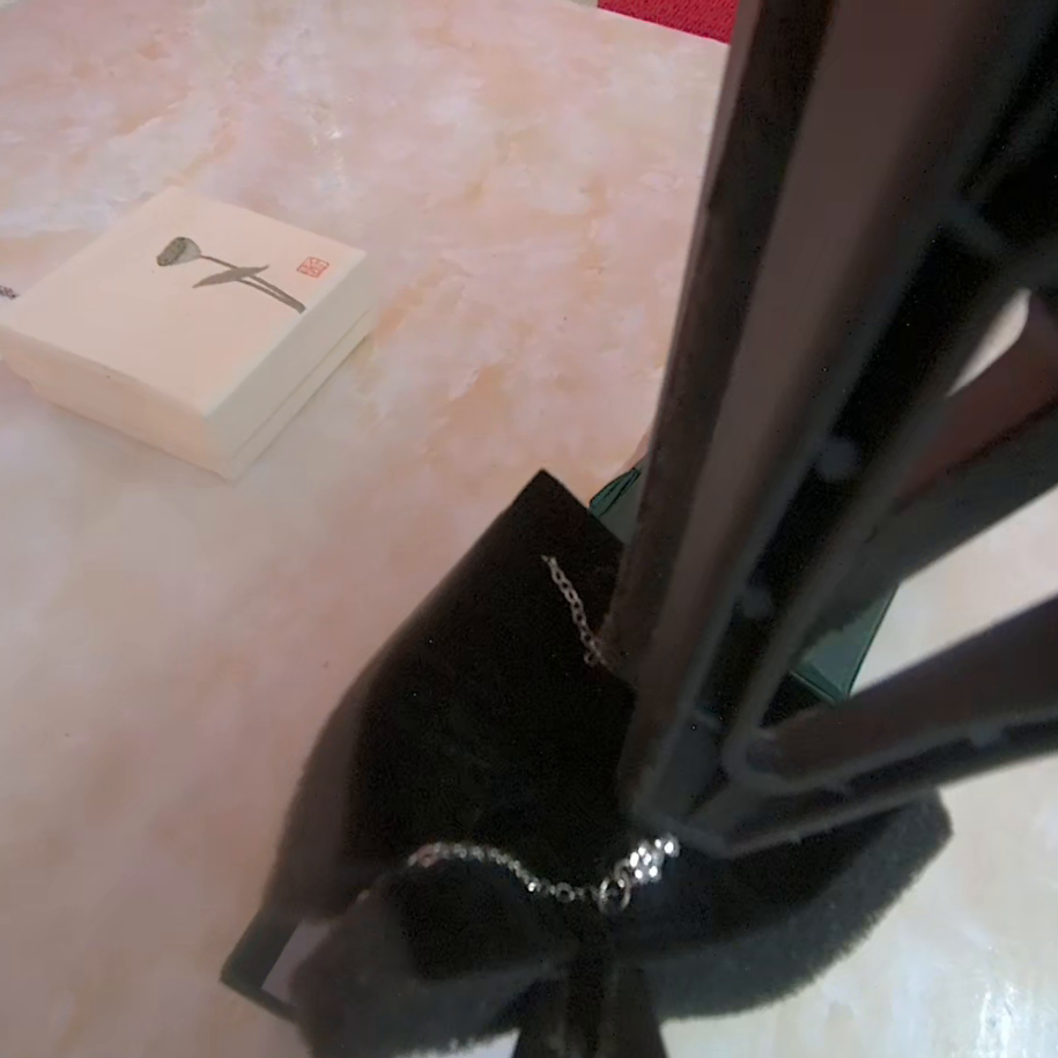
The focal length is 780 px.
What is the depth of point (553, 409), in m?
0.292
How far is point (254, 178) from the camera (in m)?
0.370
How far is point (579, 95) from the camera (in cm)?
43.2
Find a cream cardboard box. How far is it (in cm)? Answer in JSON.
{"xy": [205, 313], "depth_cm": 25.9}
